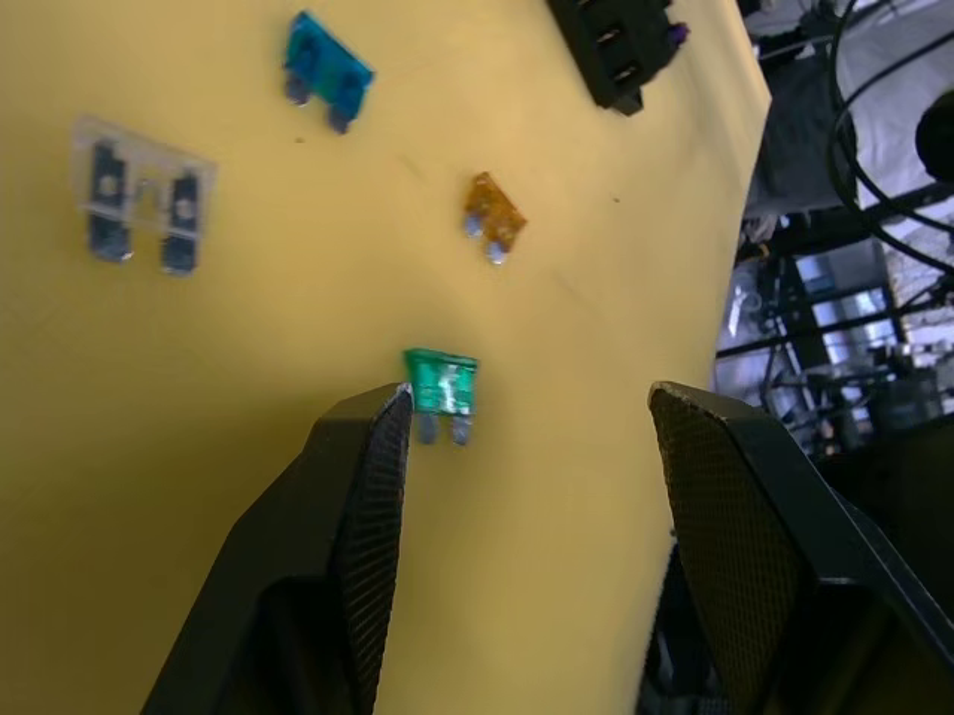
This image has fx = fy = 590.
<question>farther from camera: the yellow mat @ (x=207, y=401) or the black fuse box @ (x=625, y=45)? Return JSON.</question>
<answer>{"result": "black fuse box"}</answer>
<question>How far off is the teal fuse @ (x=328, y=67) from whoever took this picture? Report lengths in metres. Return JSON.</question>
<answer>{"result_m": 0.12}</answer>
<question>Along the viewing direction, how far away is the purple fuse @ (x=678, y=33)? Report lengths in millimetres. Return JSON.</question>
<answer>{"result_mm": 232}</answer>
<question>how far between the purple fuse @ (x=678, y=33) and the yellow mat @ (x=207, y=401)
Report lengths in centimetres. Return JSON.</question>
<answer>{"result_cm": 23}</answer>
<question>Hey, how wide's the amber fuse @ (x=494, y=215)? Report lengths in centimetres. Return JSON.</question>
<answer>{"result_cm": 2}</answer>
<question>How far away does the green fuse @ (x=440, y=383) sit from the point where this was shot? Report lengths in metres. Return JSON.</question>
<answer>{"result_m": 0.12}</answer>
